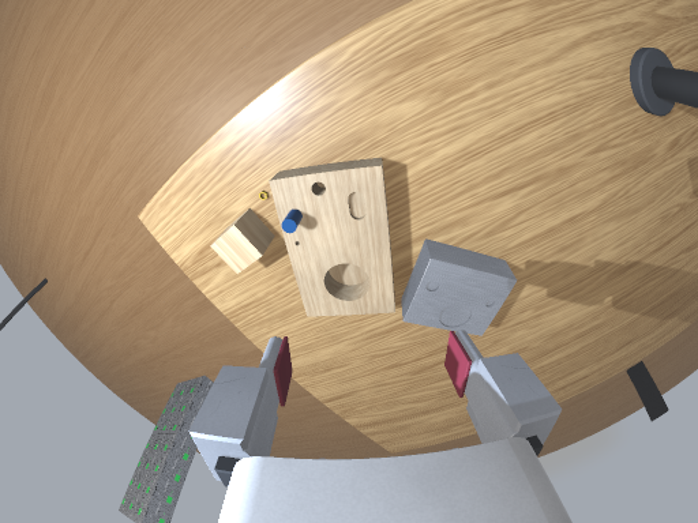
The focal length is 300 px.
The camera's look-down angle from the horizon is 57 degrees.
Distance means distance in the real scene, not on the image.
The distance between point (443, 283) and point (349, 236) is 119 mm.
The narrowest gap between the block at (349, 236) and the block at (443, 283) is 11 mm.
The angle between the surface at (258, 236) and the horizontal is 90 degrees.
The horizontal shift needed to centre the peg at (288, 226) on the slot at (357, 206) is 66 mm.
